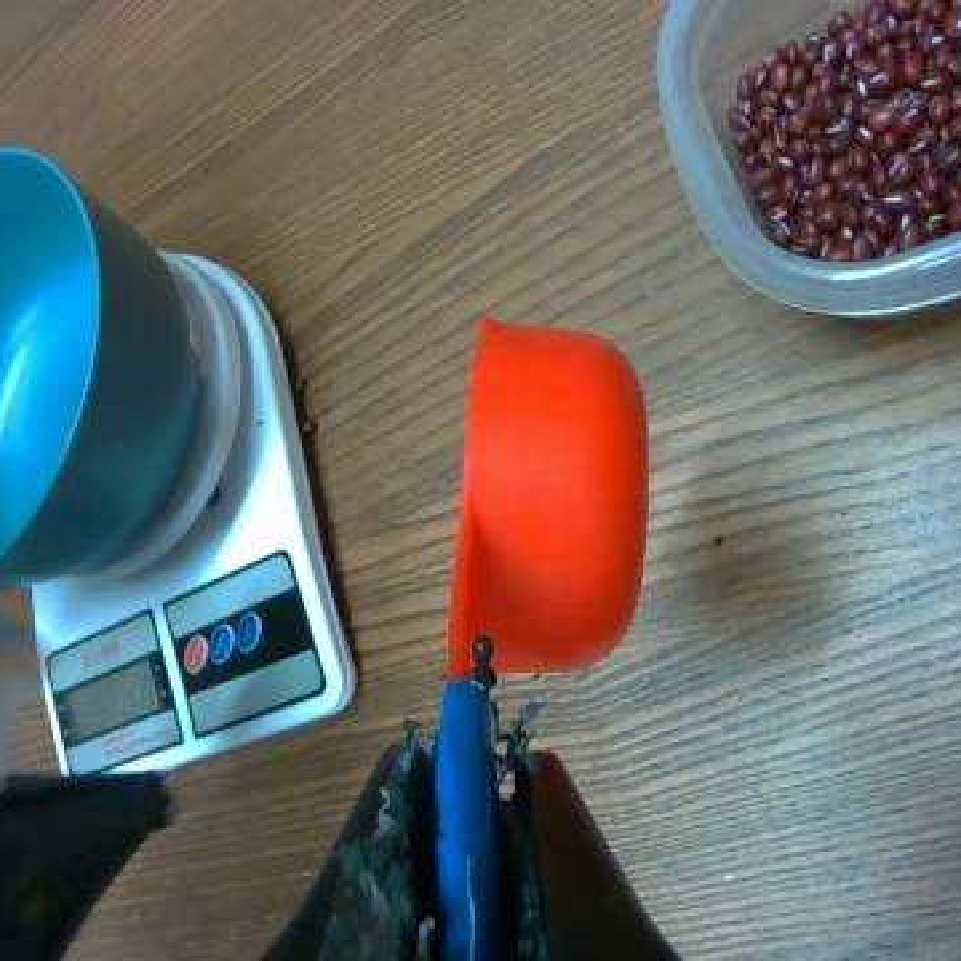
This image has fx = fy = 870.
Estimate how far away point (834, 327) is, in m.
0.27
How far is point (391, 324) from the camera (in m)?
0.35
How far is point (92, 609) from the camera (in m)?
0.37
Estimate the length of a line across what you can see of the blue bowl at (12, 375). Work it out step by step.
Physical size ≈ 15.7 cm
Edges: (8, 150), (8, 585)
Size in the image = 585 - 150 = 435 px
